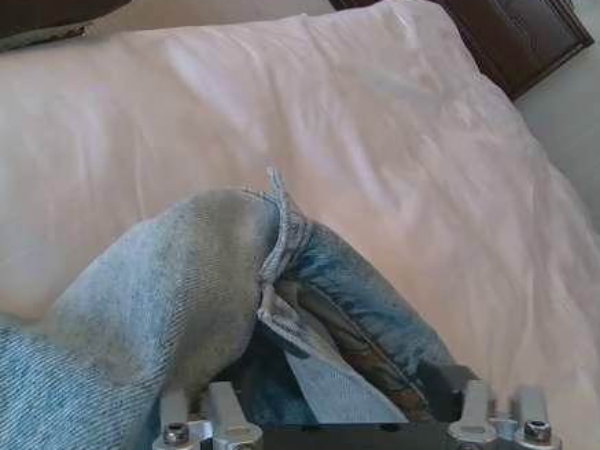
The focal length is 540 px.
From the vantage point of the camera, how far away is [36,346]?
15.5 centimetres

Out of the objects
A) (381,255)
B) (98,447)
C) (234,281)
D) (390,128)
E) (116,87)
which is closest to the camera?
(98,447)

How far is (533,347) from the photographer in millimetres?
623

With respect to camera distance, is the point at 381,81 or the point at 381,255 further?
the point at 381,81

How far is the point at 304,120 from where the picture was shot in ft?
1.682

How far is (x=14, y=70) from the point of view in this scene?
11.01 inches

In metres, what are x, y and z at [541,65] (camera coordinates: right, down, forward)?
(1.198, -0.792, 2.695)

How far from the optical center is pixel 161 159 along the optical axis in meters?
0.318

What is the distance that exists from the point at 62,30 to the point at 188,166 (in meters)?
0.109

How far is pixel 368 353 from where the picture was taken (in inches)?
10.85

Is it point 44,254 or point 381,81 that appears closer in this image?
point 44,254

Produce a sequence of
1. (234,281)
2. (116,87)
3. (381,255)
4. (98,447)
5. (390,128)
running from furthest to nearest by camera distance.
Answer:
(390,128) → (381,255) → (116,87) → (234,281) → (98,447)

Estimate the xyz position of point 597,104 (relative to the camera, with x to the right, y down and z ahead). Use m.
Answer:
(1.699, -0.685, 3.081)

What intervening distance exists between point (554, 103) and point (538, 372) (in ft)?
9.689

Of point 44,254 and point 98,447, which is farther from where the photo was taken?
point 44,254

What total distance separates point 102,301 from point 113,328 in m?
0.014

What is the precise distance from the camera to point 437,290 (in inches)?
20.51

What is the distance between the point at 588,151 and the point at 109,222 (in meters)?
3.462

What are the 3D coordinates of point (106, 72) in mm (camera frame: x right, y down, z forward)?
(-115, -91, 328)

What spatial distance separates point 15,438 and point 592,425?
2.154ft

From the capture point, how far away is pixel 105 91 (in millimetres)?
313

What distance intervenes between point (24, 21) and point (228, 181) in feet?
0.481

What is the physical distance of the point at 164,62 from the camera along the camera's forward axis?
1.272 ft
